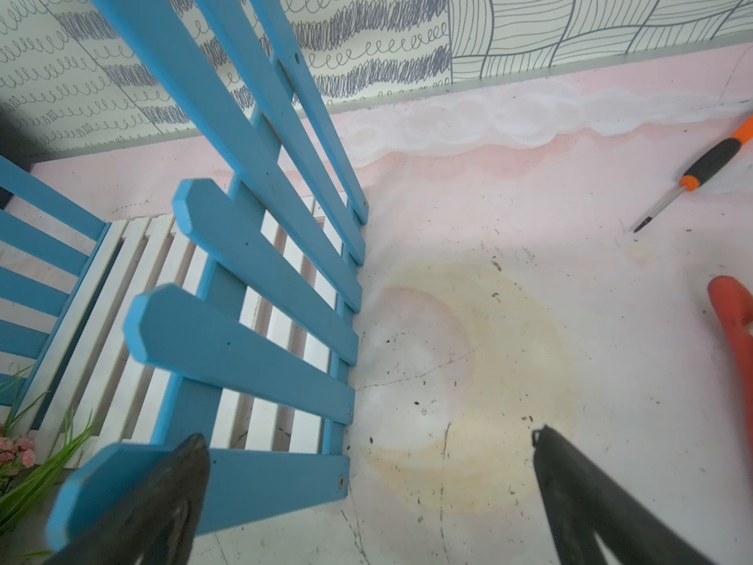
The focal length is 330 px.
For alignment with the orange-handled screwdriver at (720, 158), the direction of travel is right.
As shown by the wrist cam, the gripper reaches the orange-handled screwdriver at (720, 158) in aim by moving up.
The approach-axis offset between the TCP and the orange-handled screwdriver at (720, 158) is 171 mm.
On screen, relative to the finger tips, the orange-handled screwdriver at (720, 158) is higher.
